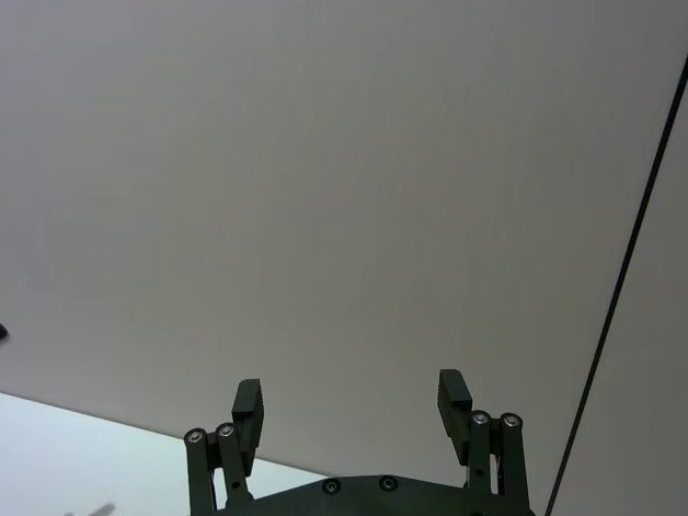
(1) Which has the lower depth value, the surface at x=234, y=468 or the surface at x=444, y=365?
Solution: The surface at x=234, y=468.
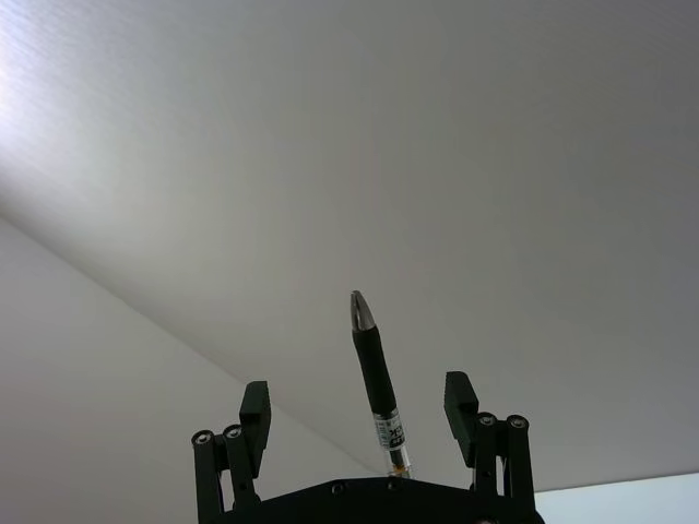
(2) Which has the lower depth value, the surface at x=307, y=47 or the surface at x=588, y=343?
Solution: The surface at x=307, y=47.
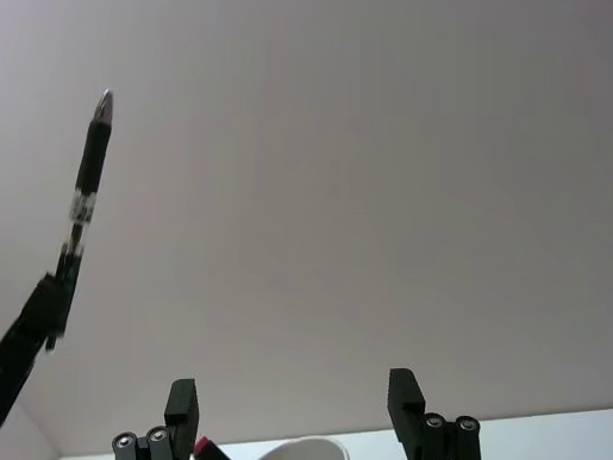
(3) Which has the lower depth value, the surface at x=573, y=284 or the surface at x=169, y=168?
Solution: The surface at x=573, y=284.
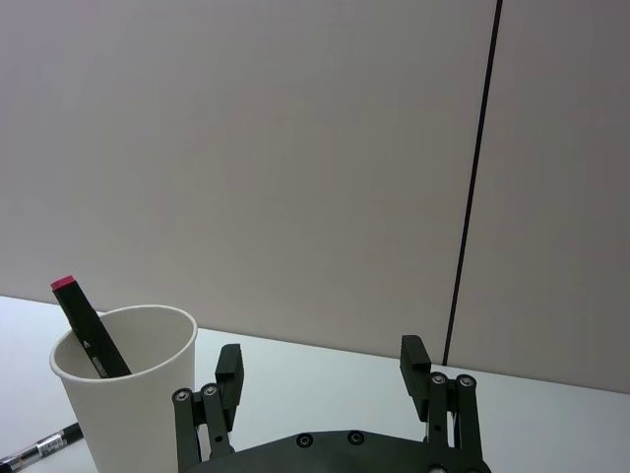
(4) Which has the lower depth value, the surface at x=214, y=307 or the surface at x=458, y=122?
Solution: The surface at x=458, y=122.
